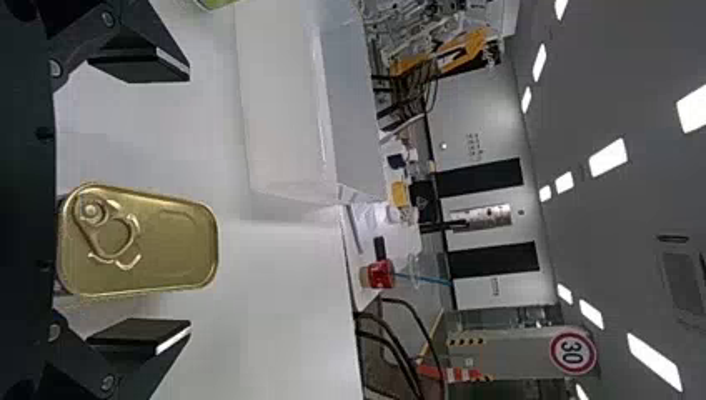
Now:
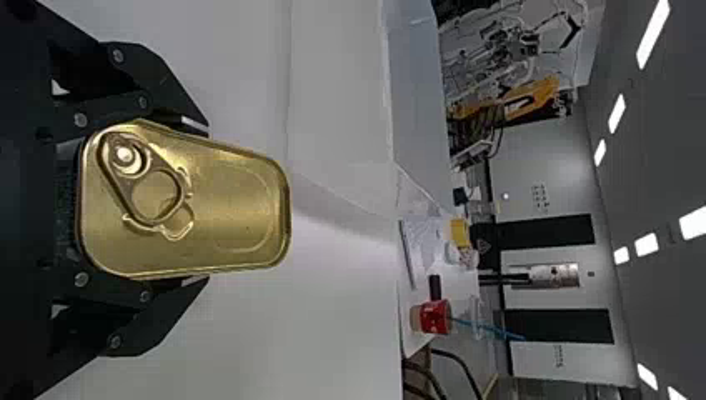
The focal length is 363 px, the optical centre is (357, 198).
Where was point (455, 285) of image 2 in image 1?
[398, 242]
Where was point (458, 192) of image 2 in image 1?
[396, 158]
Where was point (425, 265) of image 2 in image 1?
[370, 229]
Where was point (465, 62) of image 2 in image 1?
[398, 17]
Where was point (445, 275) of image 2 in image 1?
[388, 235]
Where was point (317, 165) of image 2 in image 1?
[273, 186]
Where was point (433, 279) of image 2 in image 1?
[378, 240]
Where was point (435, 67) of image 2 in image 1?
[364, 67]
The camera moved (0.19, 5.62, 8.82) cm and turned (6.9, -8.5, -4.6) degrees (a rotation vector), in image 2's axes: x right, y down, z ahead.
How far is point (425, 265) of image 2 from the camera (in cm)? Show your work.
Same point in image 1: (370, 229)
Lens distortion: small
Without the rotation = (370, 229) rotated by (-6.9, 8.5, 4.6) degrees = (421, 278)
Disparity in y = 278 - 265 = 13 px
Pixels from centre = 278 - 198 = 80 px
Depth = (focal length × move down - pixels from centre × move ahead) / disparity = (363 × 5.62 - 80 × 8.82) / 13 = (2040.06 - 705.6) / 13 = 1334.46 / 13 = 102.7 cm
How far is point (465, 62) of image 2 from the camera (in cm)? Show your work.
Same point in image 1: (398, 17)
Lens distortion: small
Without the rotation = (398, 17) rotated by (-6.9, 8.5, 4.6) degrees = (463, 70)
Disparity in y = 70 - 62 = 8 px, too small to triangulate
Estimated depth ≈ 422.8 cm
